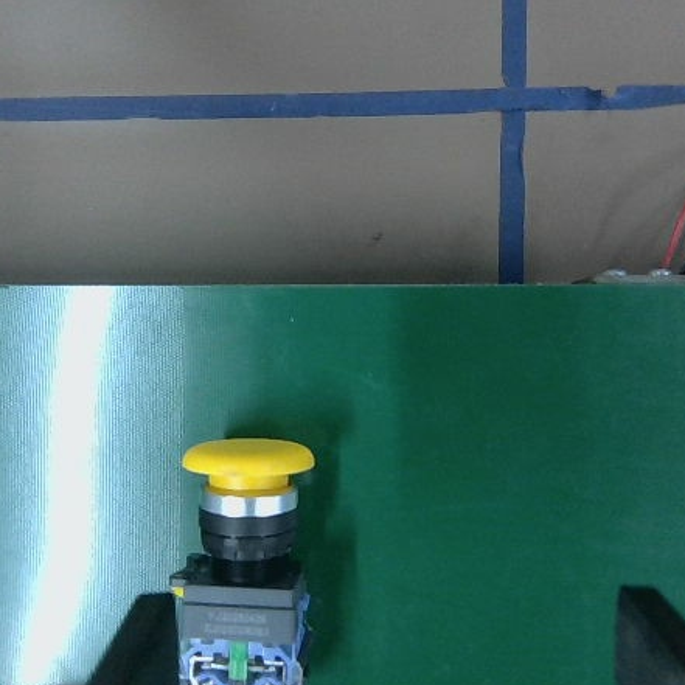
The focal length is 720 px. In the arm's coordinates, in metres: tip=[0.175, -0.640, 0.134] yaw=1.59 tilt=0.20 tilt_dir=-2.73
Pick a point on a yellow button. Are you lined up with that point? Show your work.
Yellow button: at (258, 466)
Where the gripper would land: (394, 542)
Gap right in the picture ≈ -0.038 m
Gap up in the picture ≈ 0.027 m
Picture right, in the arm's axes = (cos(yaw), sin(yaw)) = (cos(1.59), sin(1.59)) = (-0.019, 1.000)
Picture up, in the arm's axes = (-sin(yaw), cos(yaw)) = (-1.000, -0.019)
Move = gap right * picture right + gap up * picture up = -0.038 * (-0.019, 1.000) + 0.027 * (-1.000, -0.019) = (-0.026, -0.039) m
New position = tip + move = (0.175, -0.640) + (-0.026, -0.039) = (0.149, -0.679) m
Length of the move = sqrt((-0.026)^2 + (-0.039)^2) = 0.047 m
Lined up (within 0.02 m)? 0.047 >= 0.02, so no
